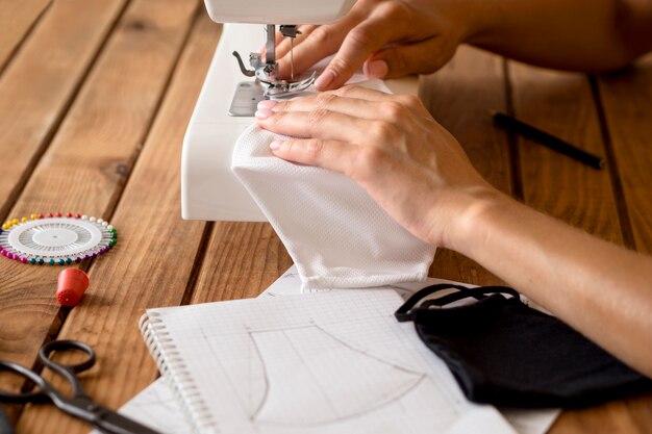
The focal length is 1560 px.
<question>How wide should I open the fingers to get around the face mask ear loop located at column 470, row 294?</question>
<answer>0.005 m</answer>
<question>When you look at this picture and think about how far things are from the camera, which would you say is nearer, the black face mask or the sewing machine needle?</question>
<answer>the black face mask</answer>
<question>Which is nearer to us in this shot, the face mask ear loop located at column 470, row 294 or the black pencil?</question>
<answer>the face mask ear loop</answer>
